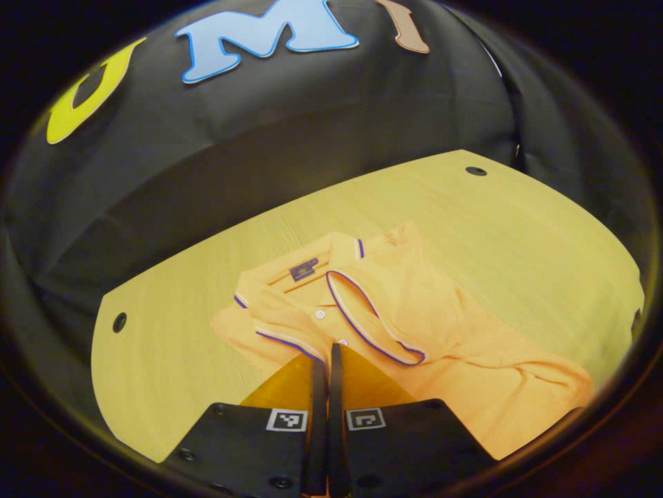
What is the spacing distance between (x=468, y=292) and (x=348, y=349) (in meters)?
0.155

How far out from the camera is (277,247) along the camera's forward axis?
0.343 m

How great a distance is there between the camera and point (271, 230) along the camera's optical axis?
1.265 ft

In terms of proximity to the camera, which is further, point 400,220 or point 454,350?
point 400,220

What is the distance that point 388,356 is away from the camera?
16.9 cm

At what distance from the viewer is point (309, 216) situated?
1.301ft

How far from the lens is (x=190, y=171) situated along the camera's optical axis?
33.9cm

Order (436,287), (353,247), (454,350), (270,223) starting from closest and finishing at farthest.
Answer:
1. (454,350)
2. (436,287)
3. (353,247)
4. (270,223)

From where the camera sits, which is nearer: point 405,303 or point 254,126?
point 405,303

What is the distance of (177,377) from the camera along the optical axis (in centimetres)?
18.6

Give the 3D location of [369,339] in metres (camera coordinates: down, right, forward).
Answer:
(0.092, 0.034, 0.183)

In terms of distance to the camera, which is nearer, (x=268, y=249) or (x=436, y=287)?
(x=436, y=287)

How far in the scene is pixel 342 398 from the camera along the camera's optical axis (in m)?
0.076

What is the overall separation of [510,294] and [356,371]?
0.202 meters

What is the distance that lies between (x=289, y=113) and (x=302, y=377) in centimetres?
43.0

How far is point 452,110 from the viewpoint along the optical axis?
0.389 meters

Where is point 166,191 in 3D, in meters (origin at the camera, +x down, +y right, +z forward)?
(-0.133, -0.332, 0.340)

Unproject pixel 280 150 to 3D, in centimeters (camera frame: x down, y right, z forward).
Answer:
(-21.4, -9.7, 37.6)

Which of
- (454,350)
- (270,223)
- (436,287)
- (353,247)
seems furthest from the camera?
(270,223)

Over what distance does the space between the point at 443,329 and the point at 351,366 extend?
0.117 m

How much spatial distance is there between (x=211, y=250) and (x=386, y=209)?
0.330 meters

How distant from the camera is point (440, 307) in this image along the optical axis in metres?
0.196

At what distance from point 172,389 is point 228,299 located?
0.176 m
